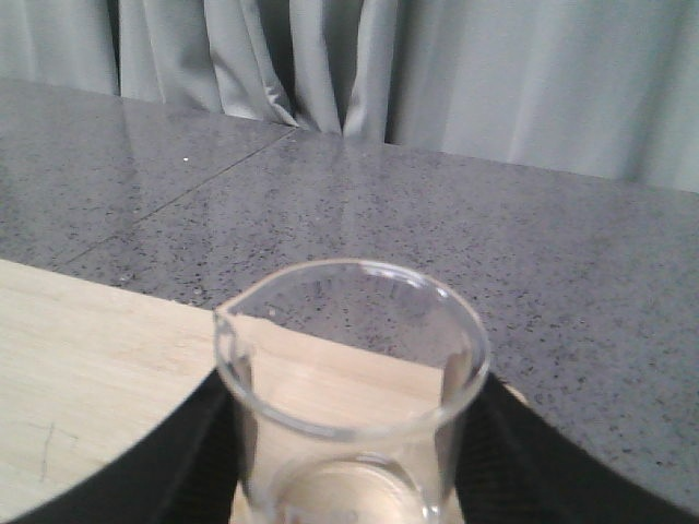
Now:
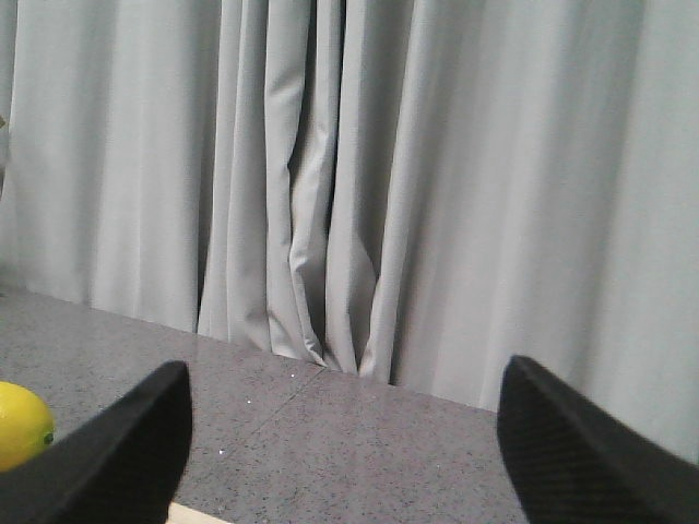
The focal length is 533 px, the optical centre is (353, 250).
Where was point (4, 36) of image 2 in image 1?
out of view
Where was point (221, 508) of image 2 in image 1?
[125, 277]
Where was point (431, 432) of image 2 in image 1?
[448, 187]
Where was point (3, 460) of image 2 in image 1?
out of view
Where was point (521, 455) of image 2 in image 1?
on the gripper
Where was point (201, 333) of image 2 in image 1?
[125, 95]
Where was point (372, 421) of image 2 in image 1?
[365, 178]
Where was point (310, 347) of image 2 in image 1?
[274, 99]
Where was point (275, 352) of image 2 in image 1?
[228, 112]
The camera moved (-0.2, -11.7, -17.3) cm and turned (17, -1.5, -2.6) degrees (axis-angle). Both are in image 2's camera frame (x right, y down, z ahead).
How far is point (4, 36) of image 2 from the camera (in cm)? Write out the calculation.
Match in image 1: out of view, so can't triangulate
Depth by eye ~ 77.7 cm
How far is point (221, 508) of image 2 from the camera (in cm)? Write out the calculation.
Match in image 1: (125, 277)
Lens distortion: small
Without the rotation = (125, 277) rotated by (-17, 1.5, 2.6) degrees = (124, 431)
Shift in x = 124 - 221 = -97 px
Pixels from centre = 124 - 353 = -229 px
Depth = (focal length * move right - pixels from centre * move ahead) / shift = (533 * (-0.2) - (-229) * (-17.3)) / (-97) = (-106.6 - 3961.7) / (-97) = -4068.3 / (-97) = 41.9 cm
